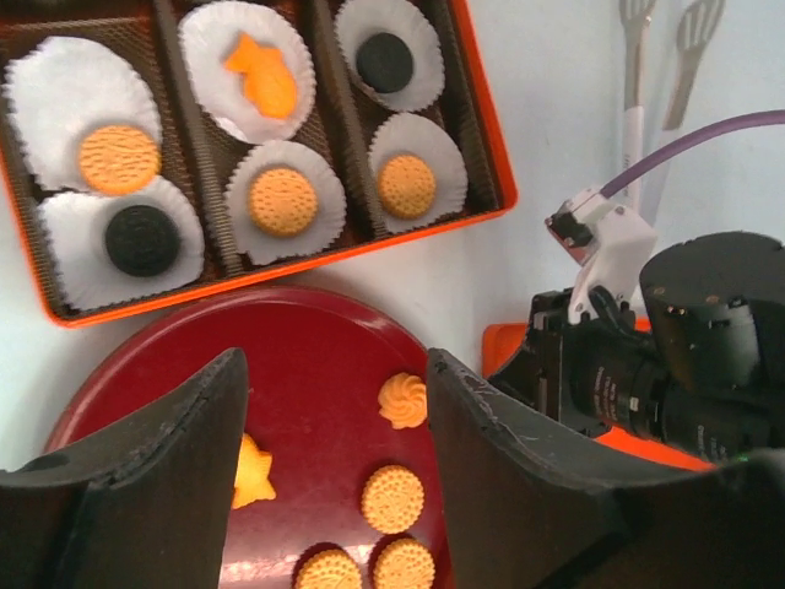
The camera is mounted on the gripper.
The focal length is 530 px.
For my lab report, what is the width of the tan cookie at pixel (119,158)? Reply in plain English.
Roughly 4.8 centimetres.
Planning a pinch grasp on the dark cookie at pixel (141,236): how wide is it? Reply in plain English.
Roughly 4.5 centimetres.
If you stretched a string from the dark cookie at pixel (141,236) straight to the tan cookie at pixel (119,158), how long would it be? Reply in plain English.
Close to 4.9 centimetres.
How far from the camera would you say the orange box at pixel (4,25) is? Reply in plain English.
31.5 centimetres from the camera.
